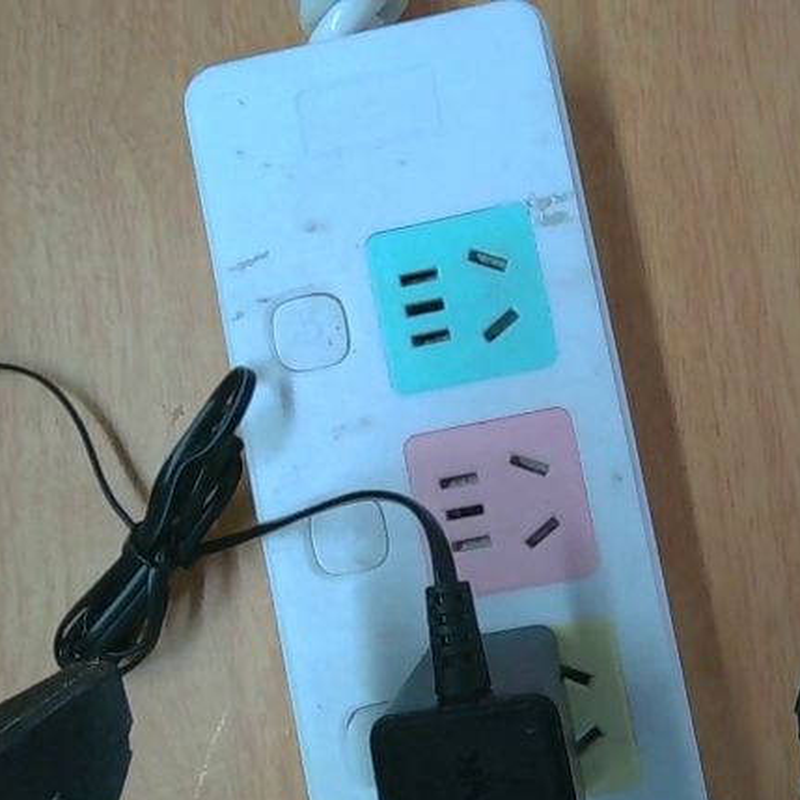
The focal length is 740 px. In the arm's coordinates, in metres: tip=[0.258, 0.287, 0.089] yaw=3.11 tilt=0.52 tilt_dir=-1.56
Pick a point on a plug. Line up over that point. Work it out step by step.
Plug: at (480, 795)
Spot straight below the gripper: (460, 700)
Offset right in the picture ≈ 0.003 m
Offset up in the picture ≈ -0.013 m
Picture right, in the arm's axes = (cos(yaw), sin(yaw)) = (cos(3.11), sin(3.11)) = (-1.000, 0.032)
Picture up, in the arm's axes = (-sin(yaw), cos(yaw)) = (-0.032, -1.000)
Move = offset right · picture right + offset up · picture up = 0.003 · (-1.000, 0.032) + (-0.013) · (-0.032, -1.000) = (-0.003, 0.013) m
Target = tip + move = (0.258, 0.287) + (-0.003, 0.013) = (0.255, 0.300) m
Length of the move = √((-0.003)² + 0.013²) = 0.013 m
Lined up to begin with (within 0.02 m)? 0.013 < 0.02, so yes
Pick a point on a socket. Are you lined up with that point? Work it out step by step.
Socket: at (368, 124)
Spot straight below the gripper: (460, 700)
Offset right in the picture ≈ -0.020 m
Offset up in the picture ≈ 0.102 m
Picture right, in the arm's axes = (cos(yaw), sin(yaw)) = (cos(3.11), sin(3.11)) = (-1.000, 0.032)
Picture up, in the arm's axes = (-sin(yaw), cos(yaw)) = (-0.032, -1.000)
Move = offset right · picture right + offset up · picture up = -0.020 · (-1.000, 0.032) + 0.102 · (-0.032, -1.000) = (0.017, -0.103) m
Target = tip + move = (0.258, 0.287) + (0.017, -0.103) = (0.275, 0.184) m
Length of the move = √(0.017² + (-0.103)²) = 0.104 m
Lined up (within 0.02 m)? 0.104 ≥ 0.02, so no
